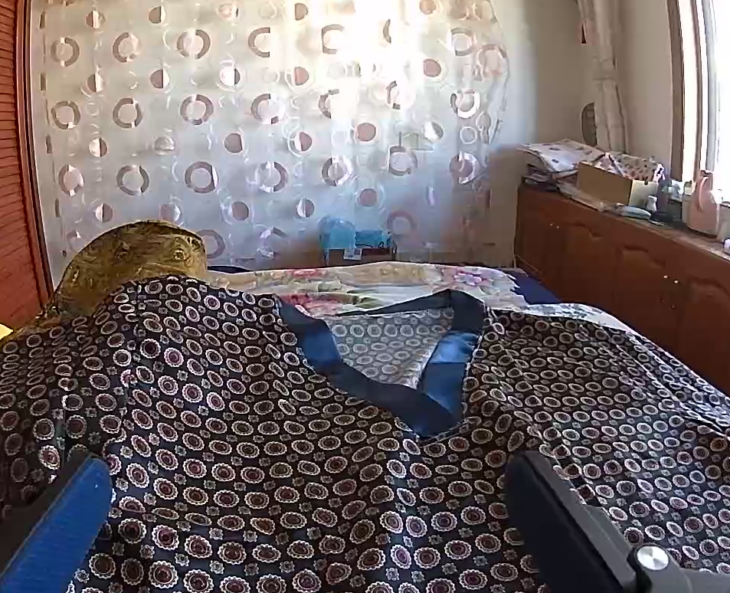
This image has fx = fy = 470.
Q1. I want to know how far the surface at (619, 460) is from the camera. [meters] A rough figure will do.
A1. 0.30 metres

Q2. How far is the surface at (109, 172) away from the surface at (54, 381), in meters? A rough figure will do.
A2. 1.97 metres

Q3. Kindly provide the distance between the surface at (619, 460) and the surface at (696, 355). [meters] A rough figure will do.
A3. 1.27 metres

Q4. which is deeper the surface at (54, 381) or the surface at (696, 355)
A4. The surface at (696, 355)

Q5. Quick one: how much further out is the surface at (8, 318) than the surface at (538, 339), in meters? A rough figure will do.
A5. 0.41 metres

